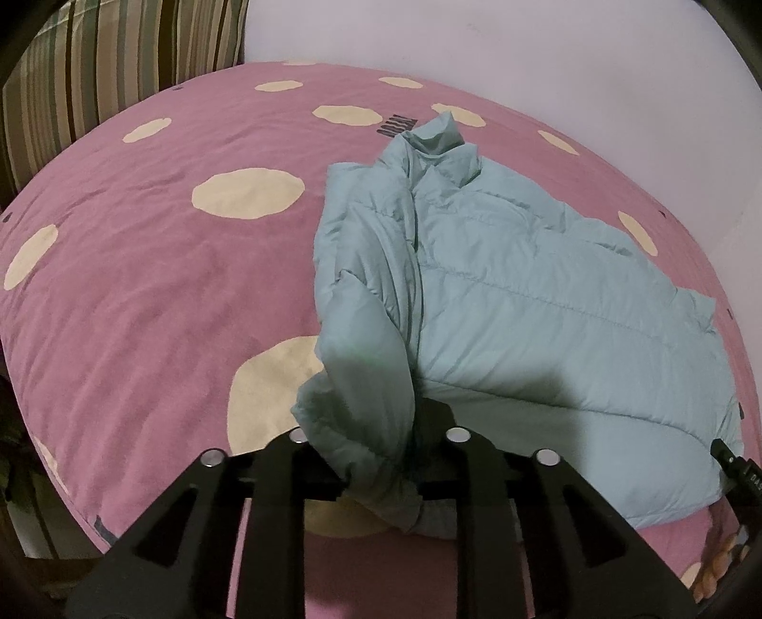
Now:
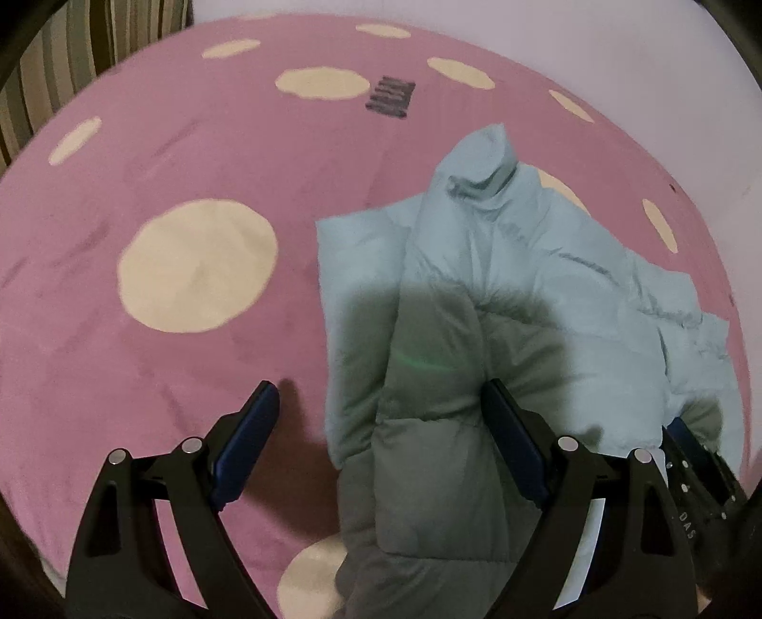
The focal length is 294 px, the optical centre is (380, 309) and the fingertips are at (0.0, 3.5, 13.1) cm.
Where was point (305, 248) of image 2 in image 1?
[322, 191]
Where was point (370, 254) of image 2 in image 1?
[354, 174]
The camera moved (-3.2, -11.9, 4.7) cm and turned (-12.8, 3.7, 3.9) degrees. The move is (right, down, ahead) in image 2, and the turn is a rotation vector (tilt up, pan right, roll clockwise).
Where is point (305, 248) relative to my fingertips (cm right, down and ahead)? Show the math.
In image 1: (322, 191)
Lens distortion: too large to triangulate
Depth ≈ 16.5 cm
Right of the camera ≈ -4.4 cm
Down from the camera ≈ -3.6 cm
From the fingertips = (right, down, depth) - fingertips = (-4.4, -3.6, 16.5) - (0.0, 3.5, 13.1) = (-4.4, -7.1, 3.4) cm
Between the fingers? no
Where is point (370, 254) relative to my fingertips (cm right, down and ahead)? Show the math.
In image 1: (354, 174)
Lens distortion: too large to triangulate
Depth ≈ 14.1 cm
Right of the camera = (x - centre x) * depth / focal length = (370 - 380) * 14.1 / 294 = -0.5 cm
Down from the camera = (y - centre y) * depth / focal length = (254 - 309) * 14.1 / 294 = -2.6 cm
From the fingertips = (right, down, depth) - fingertips = (-0.5, -2.6, 14.1) - (0.0, 3.5, 13.1) = (-0.5, -6.1, 1.0) cm
Between the fingers? no
